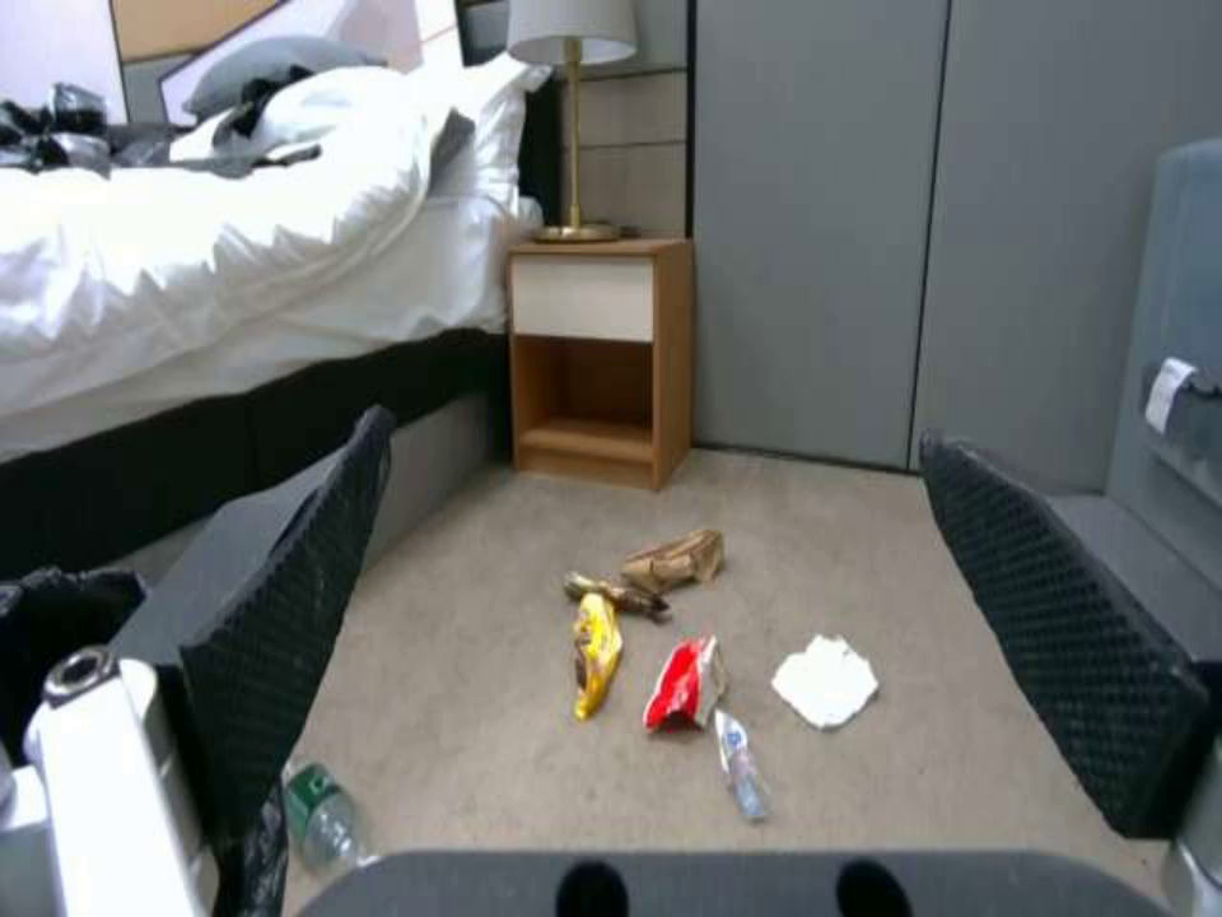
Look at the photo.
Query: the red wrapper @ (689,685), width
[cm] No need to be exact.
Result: 8 cm.
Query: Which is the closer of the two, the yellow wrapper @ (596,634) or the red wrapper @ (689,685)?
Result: The red wrapper.
